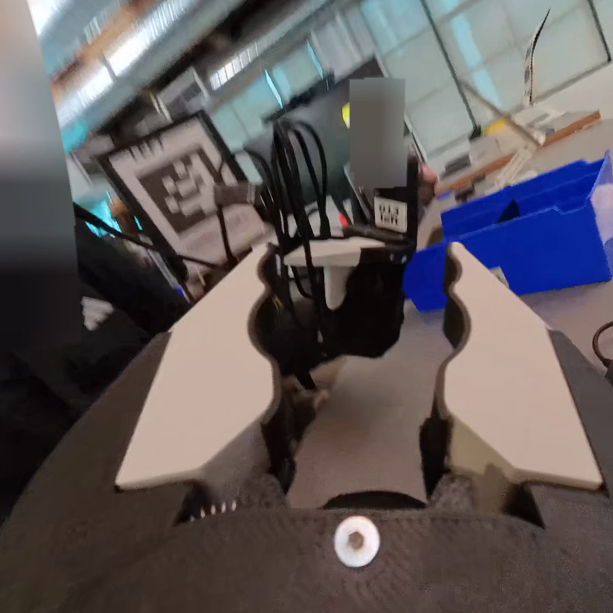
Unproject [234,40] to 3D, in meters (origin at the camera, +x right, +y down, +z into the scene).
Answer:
(-0.843, -3.353, 4.700)

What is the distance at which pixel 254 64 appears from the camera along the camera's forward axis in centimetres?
452.3

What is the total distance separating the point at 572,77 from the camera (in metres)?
3.733

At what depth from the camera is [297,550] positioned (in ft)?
0.169

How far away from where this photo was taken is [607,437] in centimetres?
6.1

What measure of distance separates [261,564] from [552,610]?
0.115 feet

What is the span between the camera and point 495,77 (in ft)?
13.281

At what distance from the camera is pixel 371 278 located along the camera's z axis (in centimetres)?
35.0

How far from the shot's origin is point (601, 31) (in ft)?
11.385

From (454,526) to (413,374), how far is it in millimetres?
398

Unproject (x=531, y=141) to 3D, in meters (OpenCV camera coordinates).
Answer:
(0.604, -0.440, 0.893)

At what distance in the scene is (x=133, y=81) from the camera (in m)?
3.764

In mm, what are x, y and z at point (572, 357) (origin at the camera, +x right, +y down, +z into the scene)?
(59, 11, 76)

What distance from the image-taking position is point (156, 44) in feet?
10.889

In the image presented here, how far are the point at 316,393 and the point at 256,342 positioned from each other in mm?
477

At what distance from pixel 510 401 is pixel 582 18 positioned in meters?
5.551
